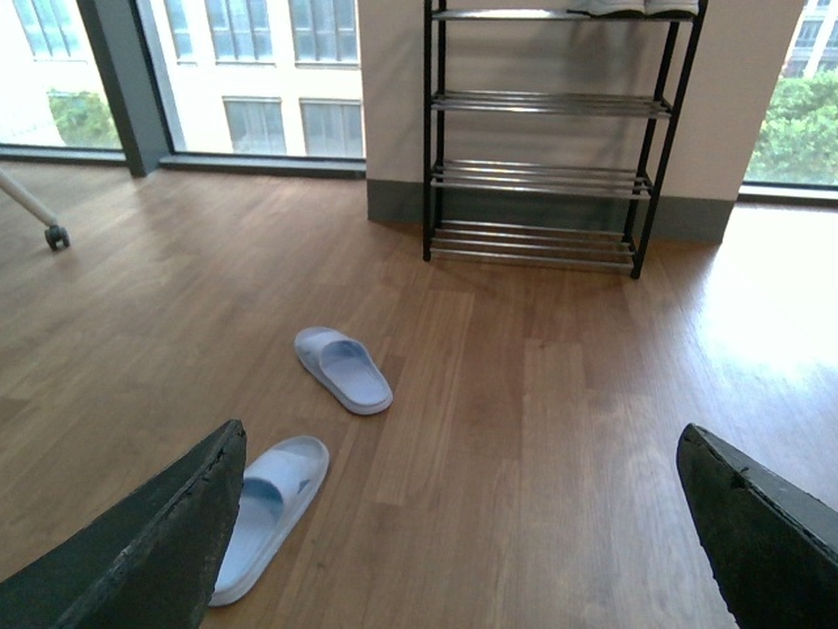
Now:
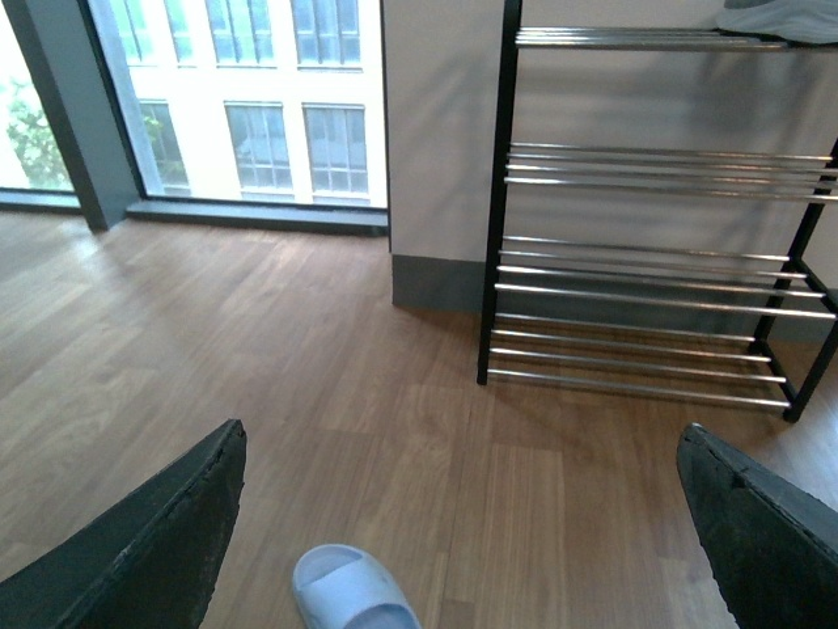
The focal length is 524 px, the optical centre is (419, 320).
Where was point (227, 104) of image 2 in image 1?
[226, 99]
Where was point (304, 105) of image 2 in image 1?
[301, 101]
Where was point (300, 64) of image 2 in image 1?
[298, 61]
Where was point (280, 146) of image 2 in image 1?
[278, 141]
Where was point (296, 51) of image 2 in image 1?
[294, 48]
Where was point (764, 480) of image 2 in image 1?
on the gripper
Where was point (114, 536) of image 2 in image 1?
on the gripper
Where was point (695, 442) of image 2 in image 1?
on the gripper
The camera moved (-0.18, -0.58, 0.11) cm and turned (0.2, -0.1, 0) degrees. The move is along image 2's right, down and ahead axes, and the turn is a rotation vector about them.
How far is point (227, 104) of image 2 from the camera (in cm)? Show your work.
Same point in image 1: (226, 99)
Lens distortion: small
Corrected for the turn = (226, 99) rotated by (-0.2, 0.1, 0) degrees = (227, 101)
Parallax in y = 101 - 104 = -3 px, too small to triangulate
Depth by eye ≈ 159.1 cm
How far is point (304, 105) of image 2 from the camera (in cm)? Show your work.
Same point in image 1: (301, 101)
Lens distortion: small
Corrected for the turn = (301, 101) rotated by (-0.2, 0.1, 0) degrees = (302, 103)
Parallax in x = 302 - 304 = -2 px, too small to triangulate
Depth by eye ≈ 155.4 cm
